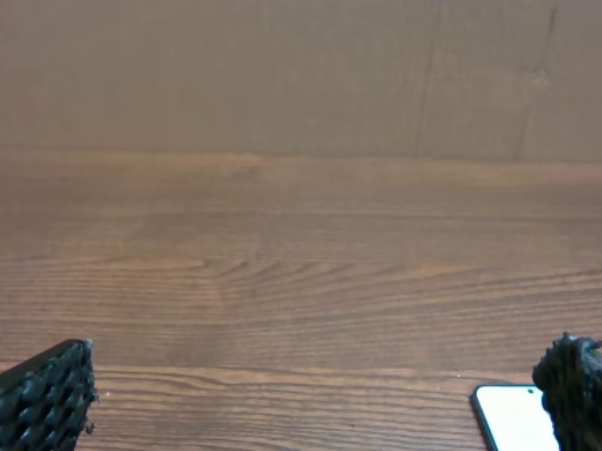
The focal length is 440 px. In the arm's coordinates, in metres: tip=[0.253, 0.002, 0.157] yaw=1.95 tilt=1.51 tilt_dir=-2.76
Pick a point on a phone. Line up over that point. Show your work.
Phone: at (513, 418)
Spot straight below the gripper: below the picture
Error right in the picture ≈ 0.133 m
Error up in the picture ≈ 0.100 m
Picture right, in the arm's axes = (cos(yaw), sin(yaw)) = (cos(1.95), sin(1.95)) = (-0.370, 0.929)
Picture up, in the arm's axes = (-sin(yaw), cos(yaw)) = (-0.929, -0.370)
Move = error right × picture right + error up × picture up = 0.133 × (-0.370, 0.929) + 0.100 × (-0.929, -0.370) = (-0.142, 0.087) m
Target = tip + move = (0.253, 0.002) + (-0.142, 0.087) = (0.111, 0.089) m
Length of the move = √((-0.142)² + 0.087²) = 0.167 m
Already lined up (within 0.02 m)? 0.167 ≥ 0.02, so no
